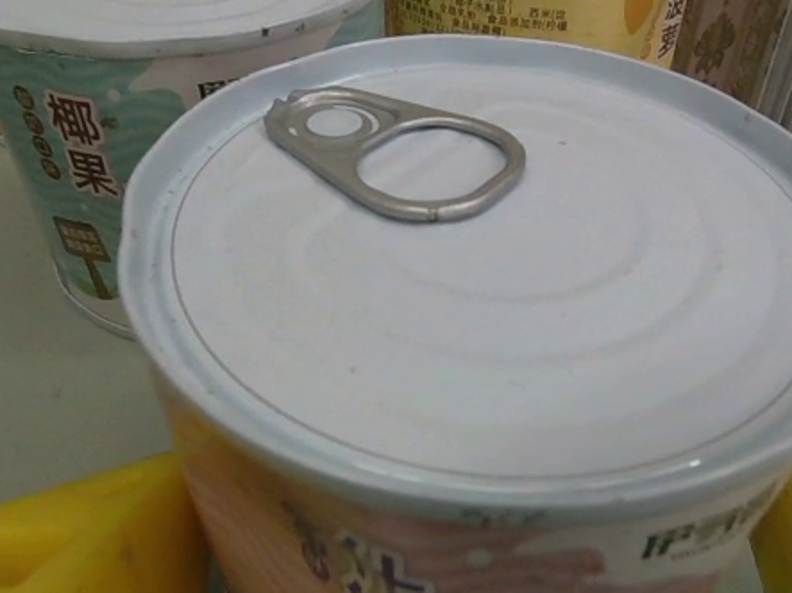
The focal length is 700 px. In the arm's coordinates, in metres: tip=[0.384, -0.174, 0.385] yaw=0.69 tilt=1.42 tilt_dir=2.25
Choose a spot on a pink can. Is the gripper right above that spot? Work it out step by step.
Pink can: at (499, 313)
Spot straight below the gripper: (480, 478)
Error right in the picture ≈ 0.000 m
Error up in the picture ≈ -0.012 m (as if seen from straight overhead; perspective puts the point's pixel above the landing spot)
Picture right, in the arm's axes = (cos(yaw), sin(yaw)) = (cos(0.69), sin(0.69)) = (0.771, 0.637)
Picture up, in the arm's axes = (-sin(yaw), cos(yaw)) = (-0.637, 0.771)
Move = error right × picture right + error up × picture up = 0.000 × (0.771, 0.637) + (-0.012) × (-0.637, 0.771) = (0.008, -0.009) m
Goal = tip + move = (0.384, -0.174) + (0.008, -0.009) = (0.392, -0.183) m
Length of the move = √(0.008² + (-0.009)²) = 0.012 m
Lined up (within 0.02 m)? 0.012 < 0.02, so yes
